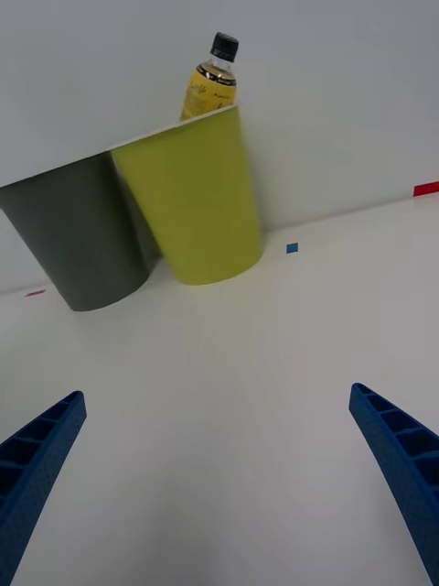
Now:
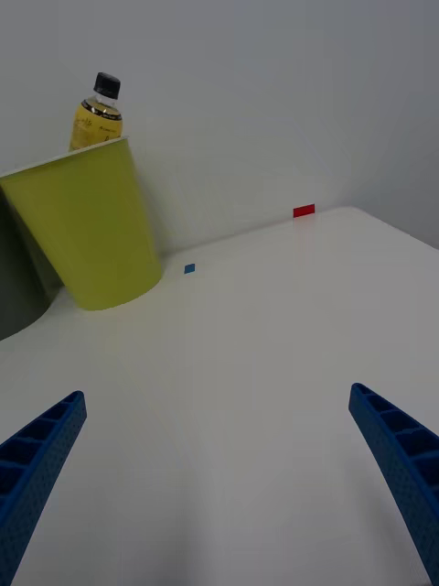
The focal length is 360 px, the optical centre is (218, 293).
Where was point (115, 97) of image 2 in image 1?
[232, 60]
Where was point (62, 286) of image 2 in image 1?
[162, 257]
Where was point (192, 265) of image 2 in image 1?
[295, 245]
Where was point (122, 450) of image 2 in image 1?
[224, 439]
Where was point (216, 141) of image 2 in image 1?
[333, 107]
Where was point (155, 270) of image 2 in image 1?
[256, 248]
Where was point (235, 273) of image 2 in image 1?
[345, 257]
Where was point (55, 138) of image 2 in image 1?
[164, 107]
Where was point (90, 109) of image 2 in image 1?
[204, 74]
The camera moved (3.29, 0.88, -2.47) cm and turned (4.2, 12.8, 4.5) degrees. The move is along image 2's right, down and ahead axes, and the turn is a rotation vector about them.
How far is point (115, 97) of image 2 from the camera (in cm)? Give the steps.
Same point in image 1: (232, 60)
Lens distortion: small
Corrected for the turn = (232, 60) rotated by (-4.2, -12.8, -4.5) degrees = (135, 94)
Shift in x = 135 - 115 = 20 px
Pixels from centre = 135 - 218 = -83 px
Depth = (focal length × move right - pixels from centre × move ahead) / shift = (360 × 3.29 - (-83) × (-2.47)) / 20 = (1184.4 - 205.01) / 20 = 979.39 / 20 = 49.0 cm
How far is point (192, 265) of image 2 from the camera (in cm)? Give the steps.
Same point in image 1: (295, 245)
Lens distortion: small
Corrected for the turn = (295, 245) rotated by (-4.2, -12.8, -4.5) degrees = (210, 270)
Shift in x = 210 - 192 = 18 px
Pixels from centre = 210 - 218 = -8 px
Depth = (focal length × move right - pixels from centre × move ahead) / shift = (360 × 3.29 - (-8) × (-2.47)) / 18 = (1184.4 - 19.76) / 18 = 1164.64 / 18 = 64.7 cm
